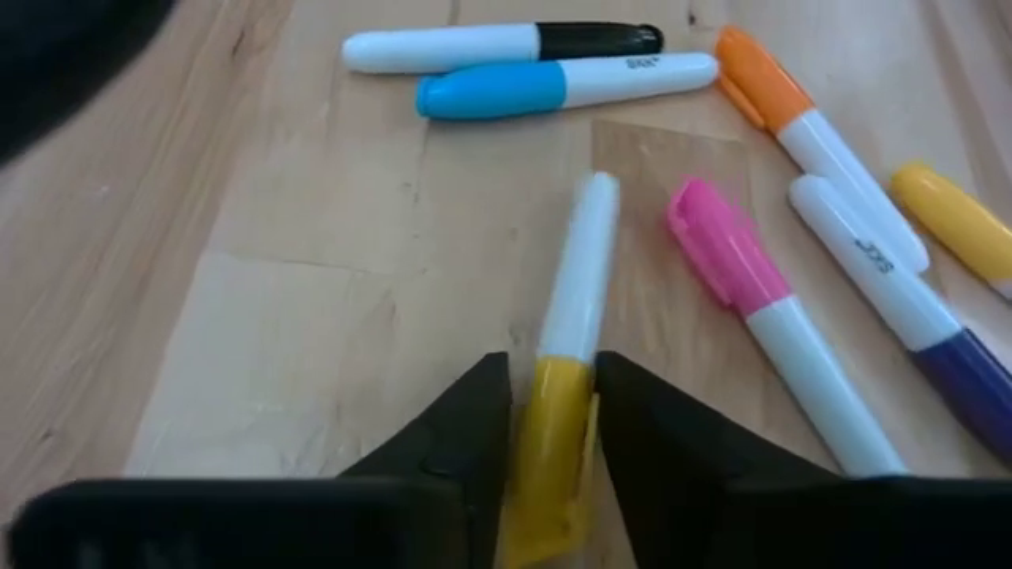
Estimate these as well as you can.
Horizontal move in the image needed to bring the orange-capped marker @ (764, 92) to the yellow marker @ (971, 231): right.
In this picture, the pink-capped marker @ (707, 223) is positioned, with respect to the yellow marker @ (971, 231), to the left.
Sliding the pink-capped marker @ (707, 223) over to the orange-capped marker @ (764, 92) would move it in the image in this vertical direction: up.
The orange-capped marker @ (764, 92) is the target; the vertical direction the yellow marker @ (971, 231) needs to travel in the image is up.
